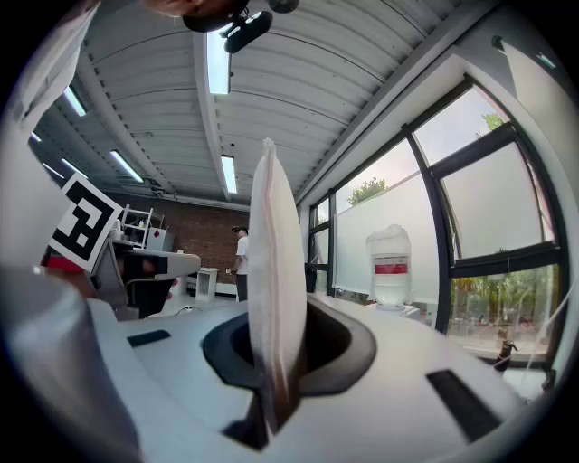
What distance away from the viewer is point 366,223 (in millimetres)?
1704

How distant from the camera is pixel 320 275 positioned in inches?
107.03

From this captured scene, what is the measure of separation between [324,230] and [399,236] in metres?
2.164

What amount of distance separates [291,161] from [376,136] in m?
1.471

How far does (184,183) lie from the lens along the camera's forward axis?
3018mm

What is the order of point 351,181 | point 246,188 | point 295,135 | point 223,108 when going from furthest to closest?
point 246,188 → point 351,181 → point 295,135 → point 223,108

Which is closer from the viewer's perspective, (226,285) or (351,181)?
(351,181)

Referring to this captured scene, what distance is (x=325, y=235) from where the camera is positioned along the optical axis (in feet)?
9.081

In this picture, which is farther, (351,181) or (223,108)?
(351,181)

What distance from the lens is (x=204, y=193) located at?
3.538 metres

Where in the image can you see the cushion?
(274, 263)

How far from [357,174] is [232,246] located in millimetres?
3457

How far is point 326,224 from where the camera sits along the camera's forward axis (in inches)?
106.56

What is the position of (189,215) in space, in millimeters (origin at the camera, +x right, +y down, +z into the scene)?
(-2986, -345, 3351)

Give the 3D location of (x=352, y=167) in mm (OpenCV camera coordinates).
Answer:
(921, -944, 1950)

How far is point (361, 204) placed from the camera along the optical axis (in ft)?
6.064

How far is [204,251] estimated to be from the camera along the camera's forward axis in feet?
10.836

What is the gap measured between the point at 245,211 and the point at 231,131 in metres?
2.422
